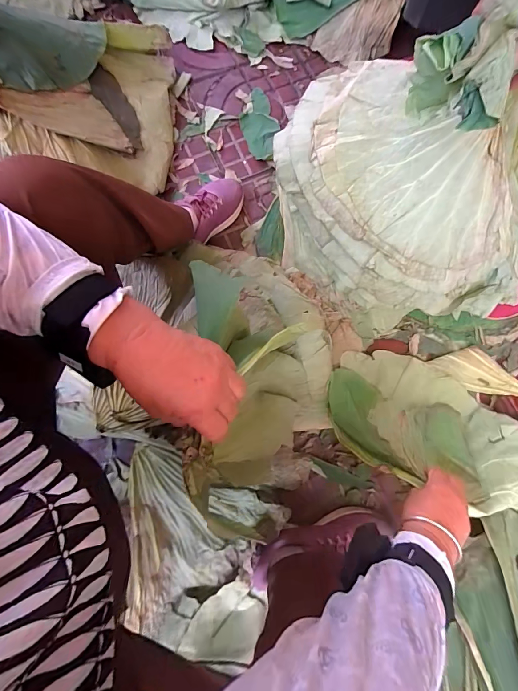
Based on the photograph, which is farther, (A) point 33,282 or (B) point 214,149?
(B) point 214,149

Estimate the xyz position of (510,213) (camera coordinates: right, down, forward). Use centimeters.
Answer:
(41.5, -21.7, 50.1)

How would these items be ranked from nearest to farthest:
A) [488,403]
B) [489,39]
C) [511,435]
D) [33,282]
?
[33,282] → [489,39] → [511,435] → [488,403]

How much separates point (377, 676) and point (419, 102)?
22.18 inches

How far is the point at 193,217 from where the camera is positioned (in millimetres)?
625

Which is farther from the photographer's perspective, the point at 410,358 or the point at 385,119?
the point at 410,358

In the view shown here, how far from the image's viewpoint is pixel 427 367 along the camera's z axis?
2.159 feet

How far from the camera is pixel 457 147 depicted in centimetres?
45.6

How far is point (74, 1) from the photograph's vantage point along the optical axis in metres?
0.817

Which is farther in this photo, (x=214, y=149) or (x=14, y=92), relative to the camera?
(x=214, y=149)

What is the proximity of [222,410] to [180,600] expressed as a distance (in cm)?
48.7

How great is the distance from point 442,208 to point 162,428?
563 mm

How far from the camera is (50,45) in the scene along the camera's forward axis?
0.583 m

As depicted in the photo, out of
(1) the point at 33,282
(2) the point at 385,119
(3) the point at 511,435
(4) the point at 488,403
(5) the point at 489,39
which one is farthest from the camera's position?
(4) the point at 488,403

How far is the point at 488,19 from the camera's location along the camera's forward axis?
11.22 inches

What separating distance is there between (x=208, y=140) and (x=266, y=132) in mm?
139

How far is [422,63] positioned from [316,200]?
0.245 m

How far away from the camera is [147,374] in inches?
10.87

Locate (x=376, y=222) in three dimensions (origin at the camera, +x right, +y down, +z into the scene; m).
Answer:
(0.198, -0.207, 0.529)

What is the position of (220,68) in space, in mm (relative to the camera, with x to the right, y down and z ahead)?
(-93, -694, 771)

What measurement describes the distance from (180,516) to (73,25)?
929 millimetres

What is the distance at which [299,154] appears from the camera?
0.545 metres

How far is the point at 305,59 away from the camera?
75.3 cm
